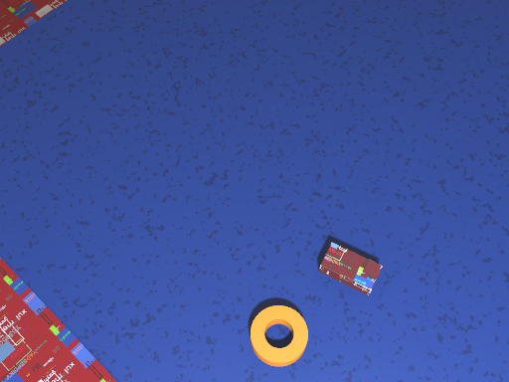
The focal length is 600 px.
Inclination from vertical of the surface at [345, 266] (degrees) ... 90
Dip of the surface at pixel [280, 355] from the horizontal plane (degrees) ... 0
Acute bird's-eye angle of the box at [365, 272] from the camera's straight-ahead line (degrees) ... 61
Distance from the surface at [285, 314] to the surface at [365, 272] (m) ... 0.104
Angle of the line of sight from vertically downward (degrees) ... 28
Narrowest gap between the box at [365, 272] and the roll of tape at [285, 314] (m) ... 0.061
